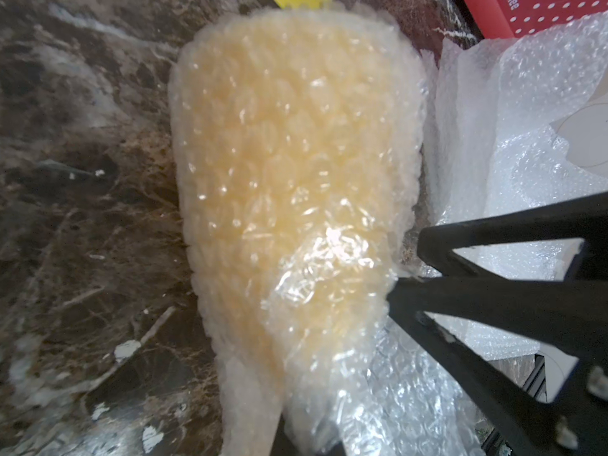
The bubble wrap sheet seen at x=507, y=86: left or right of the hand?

right

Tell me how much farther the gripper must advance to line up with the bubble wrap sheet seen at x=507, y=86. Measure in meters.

approx. 0.20 meters

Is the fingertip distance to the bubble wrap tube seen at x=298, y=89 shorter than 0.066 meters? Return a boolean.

false

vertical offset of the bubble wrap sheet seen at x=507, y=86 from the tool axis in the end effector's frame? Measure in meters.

0.10 meters up

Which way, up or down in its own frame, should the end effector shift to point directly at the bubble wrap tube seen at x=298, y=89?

up

